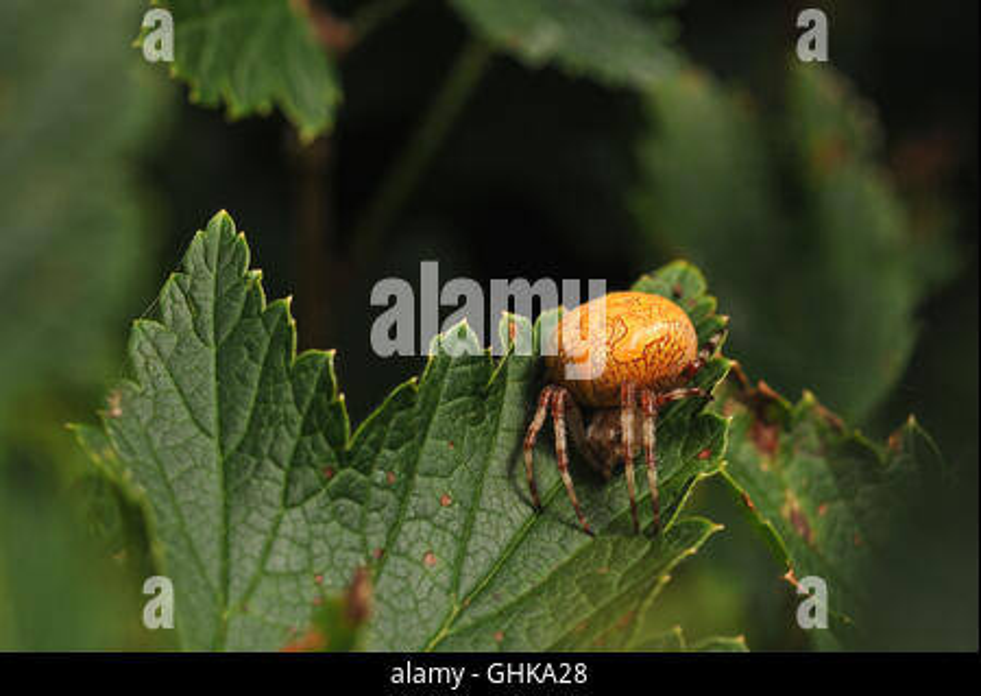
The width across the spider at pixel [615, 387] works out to 13 millimeters.
